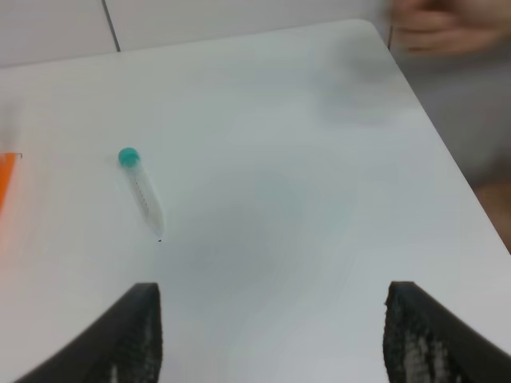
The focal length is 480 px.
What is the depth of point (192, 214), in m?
0.488
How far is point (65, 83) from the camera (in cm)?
64.7
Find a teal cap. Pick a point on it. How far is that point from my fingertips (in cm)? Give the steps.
Where the fingertips would meet: pixel (267, 313), depth ≈ 12.0 cm
Teal cap: pixel (128, 155), depth ≈ 53.9 cm
Forward = object depth - fingertip depth = 53.9 - 12.0 = 41.9 cm
Right of the fingertips ≈ -14.4 cm
Down from the fingertips ≈ -7.0 cm
Distance = sqrt(forward^2 + right^2 + down^2) = sqrt(41.9^2 + (-14.4)^2 + (-7.0)^2) = 44.9 cm
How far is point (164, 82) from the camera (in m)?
0.638
